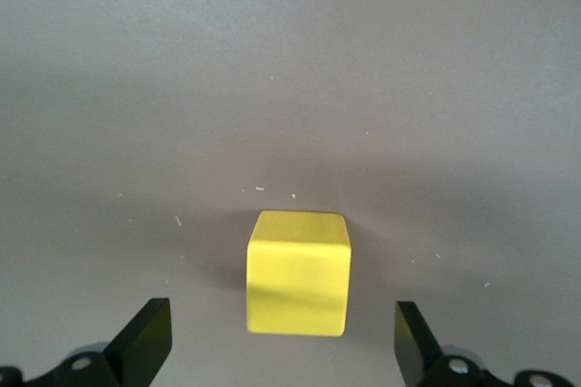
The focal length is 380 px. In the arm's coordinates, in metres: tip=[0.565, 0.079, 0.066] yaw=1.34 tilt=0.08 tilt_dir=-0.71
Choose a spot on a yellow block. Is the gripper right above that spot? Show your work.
Yellow block: pixel (296, 271)
Where the gripper would land: (290, 285)
Error right in the picture ≈ 0.003 m
Error up in the picture ≈ 0.007 m
Picture right, in the arm's axes = (cos(yaw), sin(yaw)) = (cos(1.34), sin(1.34)) = (0.229, 0.973)
Picture up, in the arm's axes = (-sin(yaw), cos(yaw)) = (-0.973, 0.229)
Move = error right * picture right + error up * picture up = 0.003 * (0.229, 0.973) + 0.007 * (-0.973, 0.229) = (-0.006, 0.005) m
New position = tip + move = (0.565, 0.079) + (-0.006, 0.005) = (0.559, 0.084) m
Length of the move = sqrt((-0.006)^2 + 0.005^2) = 0.008 m
Lined up (within 0.02 m)? 0.008 < 0.02, so yes
